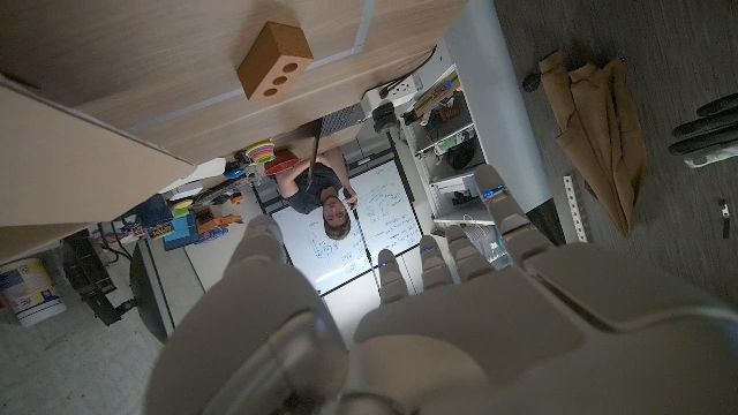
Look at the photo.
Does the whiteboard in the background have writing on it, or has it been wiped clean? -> It has writing on it
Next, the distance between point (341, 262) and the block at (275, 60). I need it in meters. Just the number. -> 2.0
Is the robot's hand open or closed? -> The hand is open, with its fingers spread away from the thumb.
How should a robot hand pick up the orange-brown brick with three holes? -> Grip it firmly by two opposite sides
